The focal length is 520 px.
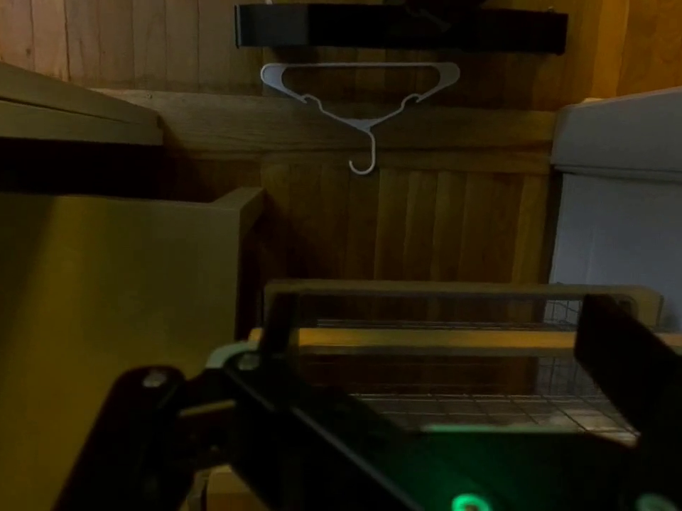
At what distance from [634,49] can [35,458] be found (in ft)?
4.180

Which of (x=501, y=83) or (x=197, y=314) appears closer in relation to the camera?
(x=197, y=314)

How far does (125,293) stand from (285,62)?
531 millimetres

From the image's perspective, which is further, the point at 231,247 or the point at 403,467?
the point at 231,247

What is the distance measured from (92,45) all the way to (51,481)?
0.749 metres

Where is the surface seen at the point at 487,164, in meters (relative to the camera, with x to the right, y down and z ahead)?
(0.295, -0.184, 1.053)

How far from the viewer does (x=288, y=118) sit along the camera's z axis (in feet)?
3.295

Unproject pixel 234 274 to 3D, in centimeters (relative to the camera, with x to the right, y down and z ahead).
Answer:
(-14.6, 2.6, 71.4)

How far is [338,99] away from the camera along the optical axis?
1005mm

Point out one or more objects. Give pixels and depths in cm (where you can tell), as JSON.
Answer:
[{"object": "pale clothes hanger", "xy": [365, 125]}, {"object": "pale grey panel", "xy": [668, 241], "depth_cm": 78.8}]

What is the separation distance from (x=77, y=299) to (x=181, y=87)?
0.475 meters

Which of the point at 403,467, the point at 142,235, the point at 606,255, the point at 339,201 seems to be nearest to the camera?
the point at 403,467

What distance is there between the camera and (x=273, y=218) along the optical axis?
1.053 metres

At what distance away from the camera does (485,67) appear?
101.9 cm

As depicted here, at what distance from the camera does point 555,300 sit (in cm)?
78.2

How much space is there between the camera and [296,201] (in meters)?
1.046

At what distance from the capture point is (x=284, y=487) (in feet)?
0.326

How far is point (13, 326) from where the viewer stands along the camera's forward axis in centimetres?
70.6
